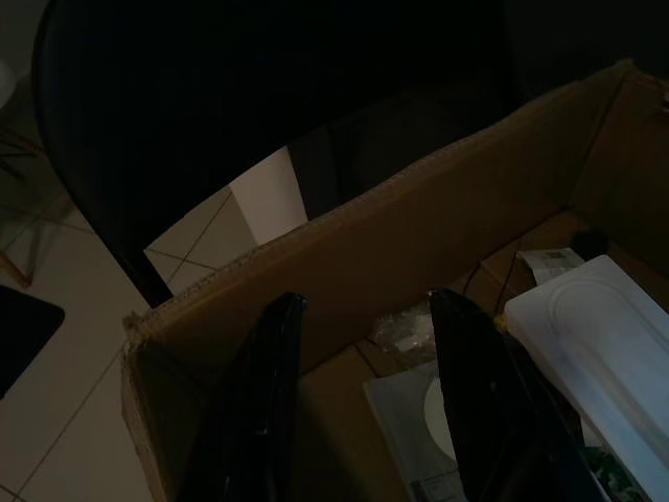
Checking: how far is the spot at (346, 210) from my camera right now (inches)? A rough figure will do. 11 in.
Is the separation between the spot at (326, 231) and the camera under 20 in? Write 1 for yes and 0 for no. 1
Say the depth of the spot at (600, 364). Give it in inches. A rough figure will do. 13 in.
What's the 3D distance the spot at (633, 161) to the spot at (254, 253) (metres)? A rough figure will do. 0.35 m.
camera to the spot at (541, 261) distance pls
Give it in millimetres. 402 mm.
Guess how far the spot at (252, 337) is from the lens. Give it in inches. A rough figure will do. 3 in.
